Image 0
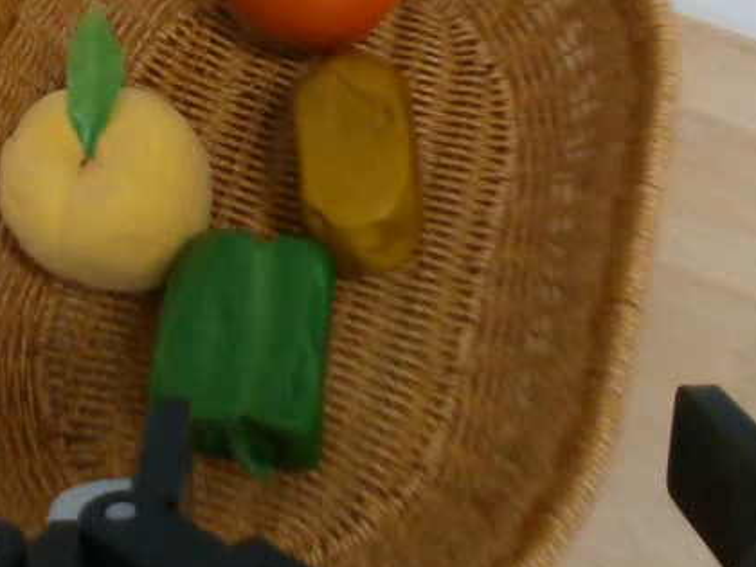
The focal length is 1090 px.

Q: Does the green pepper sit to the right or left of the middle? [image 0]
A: Left.
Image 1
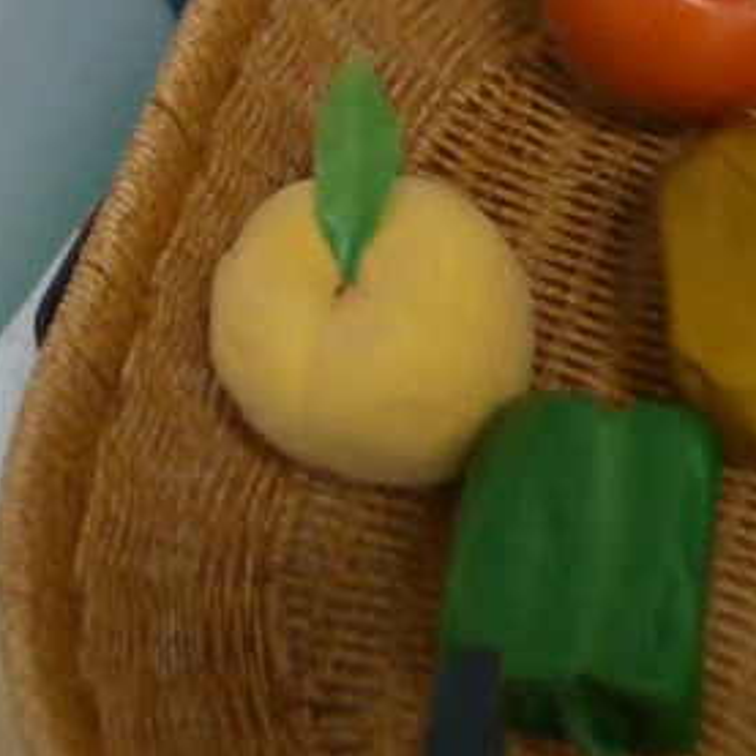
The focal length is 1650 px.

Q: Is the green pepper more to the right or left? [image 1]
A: Right.
